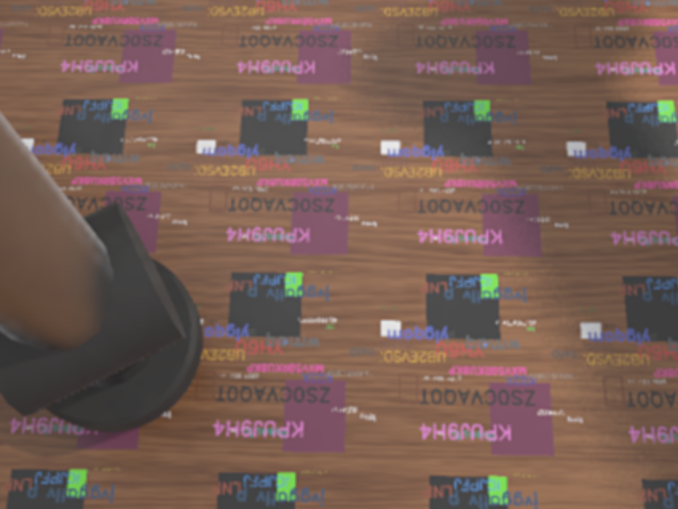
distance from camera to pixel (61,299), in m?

0.503 m from the camera.

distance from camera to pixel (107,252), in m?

0.567 m from the camera.

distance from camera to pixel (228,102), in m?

0.783 m from the camera.

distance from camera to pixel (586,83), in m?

0.780 m from the camera.

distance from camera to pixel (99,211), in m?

0.601 m from the camera.

